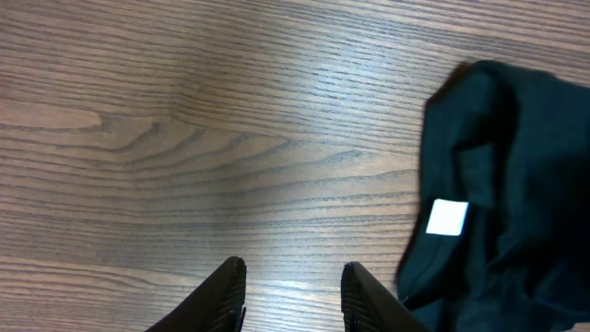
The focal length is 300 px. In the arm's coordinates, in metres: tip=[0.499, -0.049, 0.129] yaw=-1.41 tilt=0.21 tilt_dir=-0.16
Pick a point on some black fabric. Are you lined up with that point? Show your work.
Black fabric: pixel (494, 279)
Going straight down, the gripper lands at: (283, 166)
Error right in the image: about 0.180 m
Error up in the image: about -0.098 m
Image right, in the arm's axes = (cos(yaw), sin(yaw)) = (cos(-1.41), sin(-1.41)) = (0.160, -0.987)
Image up, in the arm's axes = (-sin(yaw), cos(yaw)) = (0.987, 0.160)
Move = error right * image right + error up * image up = 0.180 * (0.160, -0.987) + (-0.098) * (0.987, 0.160) = (-0.068, -0.193) m
Goal = tip + move = (0.499, -0.049) + (-0.068, -0.193) = (0.431, -0.242) m
Length of the move = sqrt((-0.068)^2 + (-0.193)^2) = 0.205 m
Lined up (within 0.02 m)? 0.205 >= 0.02, so no
